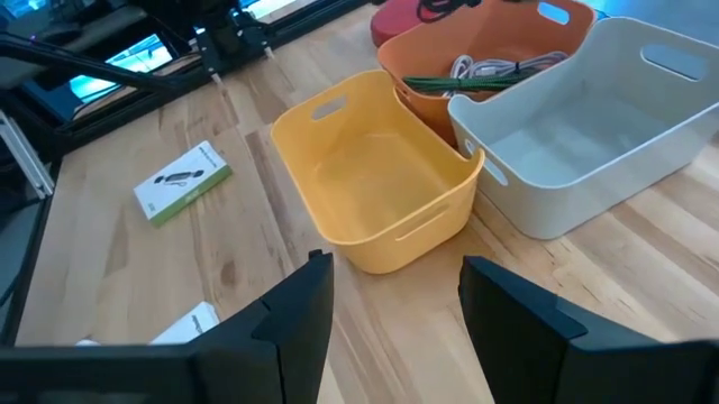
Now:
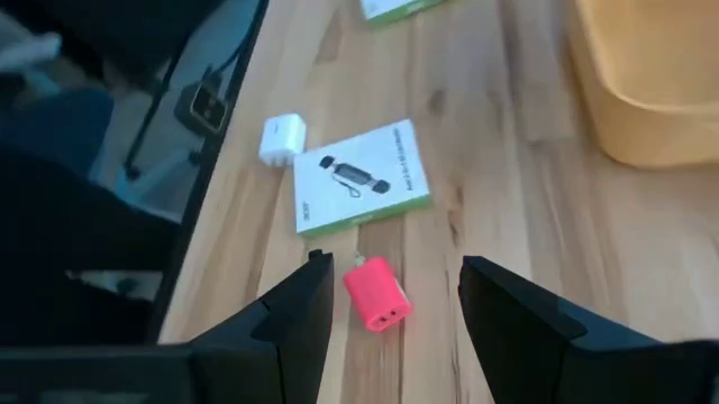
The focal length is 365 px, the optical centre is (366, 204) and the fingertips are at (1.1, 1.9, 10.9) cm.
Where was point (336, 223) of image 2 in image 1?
out of view
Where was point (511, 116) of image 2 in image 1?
[290, 263]
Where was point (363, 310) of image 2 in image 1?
out of view
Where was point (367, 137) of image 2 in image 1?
[172, 331]
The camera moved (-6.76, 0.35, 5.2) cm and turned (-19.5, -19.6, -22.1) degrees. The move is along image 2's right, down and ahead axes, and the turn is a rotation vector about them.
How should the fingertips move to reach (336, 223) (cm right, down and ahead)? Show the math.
Match in image 1: out of view, so can't triangulate
Depth ≈ 30.4 cm
Right of the camera = (x − centre x) × depth ÷ focal length = (336 − 366) × 30.4 ÷ 365 = -2.5 cm
Down from the camera = (y − centre y) × depth ÷ focal length = (223 − 204) × 30.4 ÷ 365 = 1.6 cm
From the fingertips = (right, down, depth) − fingertips = (-2.5, 1.6, 30.4) − (1.1, 1.9, 10.9) = (-3.6, -0.3, 19.5) cm
Between the fingers? no
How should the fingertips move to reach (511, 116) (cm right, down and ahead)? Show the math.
Match in image 1: (290, 263)
Lens distortion: small
Without the rotation = (290, 263) rotated by (19.5, 19.6, 22.1) degrees = (422, 131)
Shift in x = 422 − 511 = -89 px
Pixels from centre = 422 − 366 = 56 px
Depth = (focal length × move right − pixels from centre × move ahead) ÷ shift = (365 × (-6.76) − 56 × 5.2) ÷ (-89) = (-2467.4 − 291.2) ÷ (-89) = -2758.6 ÷ (-89) = 31.0 cm
Right of the camera = (x − centre x) × depth ÷ focal length = (511 − 366) × 31.0 ÷ 365 = 12.3 cm
Down from the camera = (y − centre y) × depth ÷ focal length = (116 − 204) × 31.0 ÷ 365 = -7.5 cm
From the fingertips = (right, down, depth) − fingertips = (12.3, -7.5, 31.0) − (1.1, 1.9, 10.9) = (11.2, -9.4, 20.1) cm
Between the fingers? no
